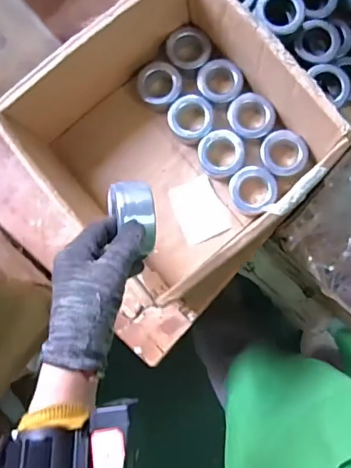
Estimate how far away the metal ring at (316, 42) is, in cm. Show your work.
Edge pixels: (293, 42), (340, 42)
Actual size: about 6.9 cm
Size in pixels = 340 - 293 = 47 px
Focal length: about 460 px
Depth = focal length * actual size / size in pixels = 460 * 6.9 / 47 = 67.5 cm
